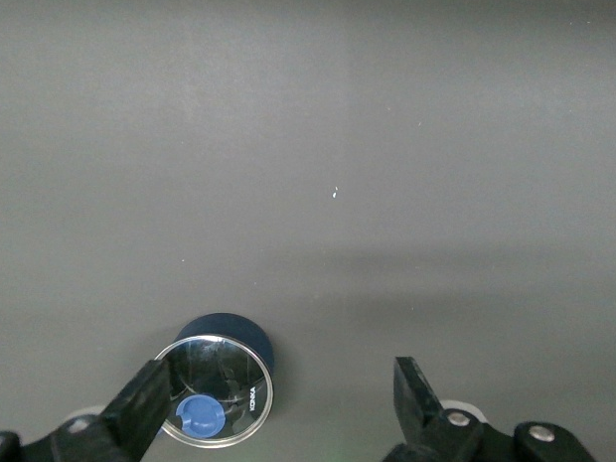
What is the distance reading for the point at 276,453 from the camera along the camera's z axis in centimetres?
62.9

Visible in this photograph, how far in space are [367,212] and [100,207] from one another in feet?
1.243

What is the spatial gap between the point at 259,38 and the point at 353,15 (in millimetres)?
124

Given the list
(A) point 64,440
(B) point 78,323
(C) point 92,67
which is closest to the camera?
(A) point 64,440

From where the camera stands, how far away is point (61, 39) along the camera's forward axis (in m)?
0.500

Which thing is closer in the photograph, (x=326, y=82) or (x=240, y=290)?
(x=326, y=82)

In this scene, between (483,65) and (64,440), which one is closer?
(64,440)

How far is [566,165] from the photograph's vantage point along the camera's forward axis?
54.2 cm

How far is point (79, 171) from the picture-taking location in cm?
53.3

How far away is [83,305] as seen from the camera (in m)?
0.573

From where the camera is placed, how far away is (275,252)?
56.1cm

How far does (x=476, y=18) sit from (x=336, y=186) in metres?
0.283

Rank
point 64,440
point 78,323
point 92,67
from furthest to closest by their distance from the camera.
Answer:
point 78,323
point 92,67
point 64,440

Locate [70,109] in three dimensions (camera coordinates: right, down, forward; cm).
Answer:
(-32.1, -16.4, 51.7)

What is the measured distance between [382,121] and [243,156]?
19.5 cm

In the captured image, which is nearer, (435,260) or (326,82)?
(326,82)

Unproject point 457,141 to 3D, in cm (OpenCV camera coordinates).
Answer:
(20.7, -12.4, 53.3)

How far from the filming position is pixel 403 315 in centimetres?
58.4

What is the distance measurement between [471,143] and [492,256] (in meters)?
0.169

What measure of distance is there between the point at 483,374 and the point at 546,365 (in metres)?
0.102

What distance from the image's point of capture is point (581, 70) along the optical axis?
1.694ft

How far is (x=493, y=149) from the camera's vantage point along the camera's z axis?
1.759 ft

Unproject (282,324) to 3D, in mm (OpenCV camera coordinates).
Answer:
(-39, 142, 584)
